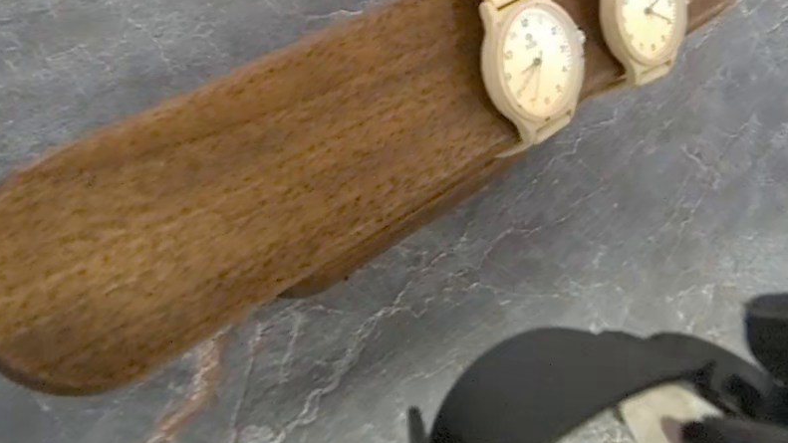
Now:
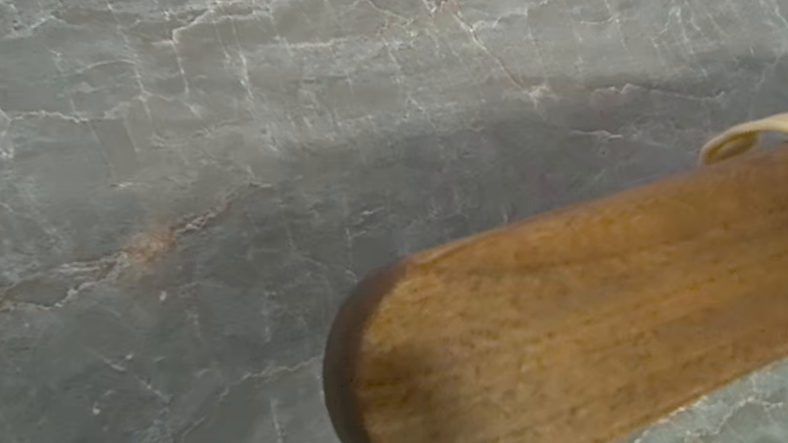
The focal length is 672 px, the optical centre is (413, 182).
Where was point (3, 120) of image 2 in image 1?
out of view
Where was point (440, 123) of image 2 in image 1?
[163, 37]
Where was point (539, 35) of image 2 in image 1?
out of view
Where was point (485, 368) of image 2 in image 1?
[117, 257]
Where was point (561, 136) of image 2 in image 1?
[295, 24]
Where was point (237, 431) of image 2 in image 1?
out of view
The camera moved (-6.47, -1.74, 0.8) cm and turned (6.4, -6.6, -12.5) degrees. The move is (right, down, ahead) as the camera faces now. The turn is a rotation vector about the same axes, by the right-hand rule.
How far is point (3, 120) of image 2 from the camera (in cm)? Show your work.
Same point in image 1: out of view, so can't triangulate
Depth by eye ≈ 21.3 cm
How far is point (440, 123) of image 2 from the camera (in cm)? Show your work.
Same point in image 1: (163, 37)
Lens distortion: small, but non-square pixels can throw off triangulation
Depth by eye ≈ 25.7 cm
